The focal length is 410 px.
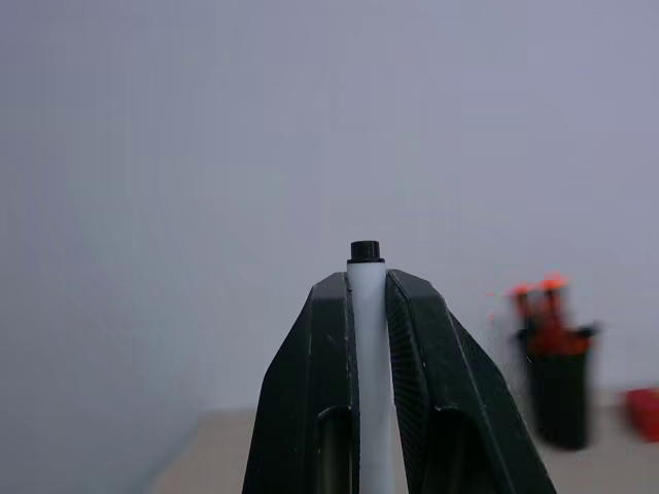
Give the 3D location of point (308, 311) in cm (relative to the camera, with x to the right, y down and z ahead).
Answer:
(-0.4, 1.2, 7.6)

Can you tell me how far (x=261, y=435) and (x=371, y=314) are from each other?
0.147 ft

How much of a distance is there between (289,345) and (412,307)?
0.076ft

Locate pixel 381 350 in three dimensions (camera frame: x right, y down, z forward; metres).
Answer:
(0.013, 0.025, 0.098)

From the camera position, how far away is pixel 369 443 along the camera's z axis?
98 millimetres

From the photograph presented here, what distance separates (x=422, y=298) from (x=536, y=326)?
43.0cm

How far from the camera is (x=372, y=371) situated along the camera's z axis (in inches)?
3.85

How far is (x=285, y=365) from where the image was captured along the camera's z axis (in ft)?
0.217

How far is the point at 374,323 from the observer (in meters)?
0.098

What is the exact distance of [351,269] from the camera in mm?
99

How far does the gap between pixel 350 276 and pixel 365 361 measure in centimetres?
2.1

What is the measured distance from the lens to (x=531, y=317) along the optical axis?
45.1cm

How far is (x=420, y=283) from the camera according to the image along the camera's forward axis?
0.280 feet

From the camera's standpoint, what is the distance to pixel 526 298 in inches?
18.40

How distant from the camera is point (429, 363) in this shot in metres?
0.063

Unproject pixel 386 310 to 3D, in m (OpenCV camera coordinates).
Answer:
(0.014, 0.015, 0.099)
